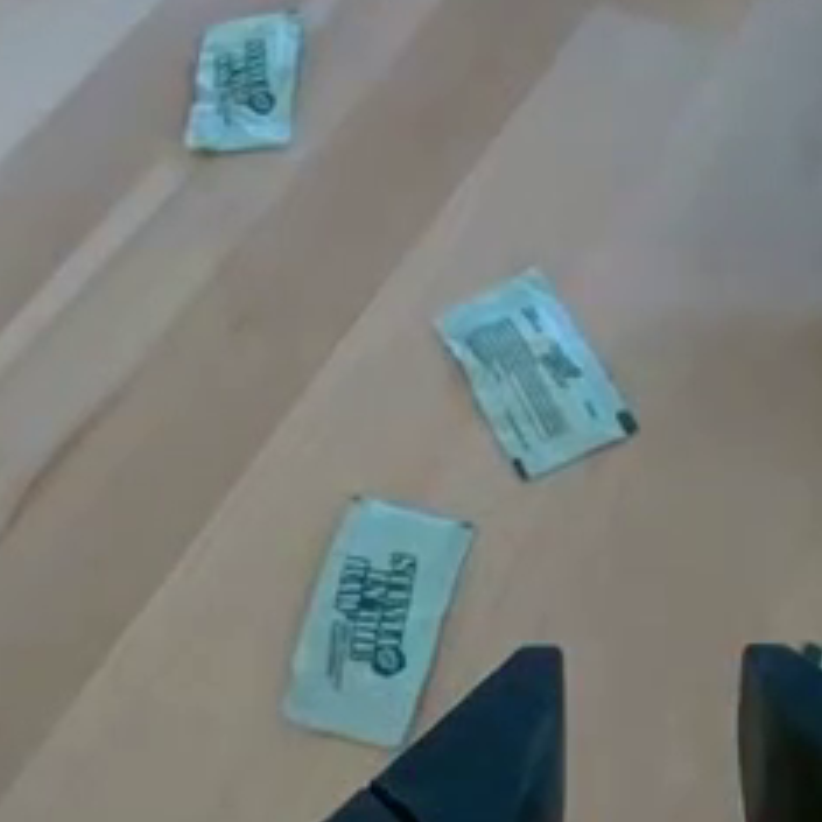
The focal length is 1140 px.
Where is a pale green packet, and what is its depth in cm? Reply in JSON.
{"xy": [246, 54], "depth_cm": 38.2}
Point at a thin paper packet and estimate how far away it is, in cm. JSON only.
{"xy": [386, 578], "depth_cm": 28.5}
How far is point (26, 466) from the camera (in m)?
0.31
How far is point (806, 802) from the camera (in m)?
0.08
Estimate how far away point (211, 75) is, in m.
0.38
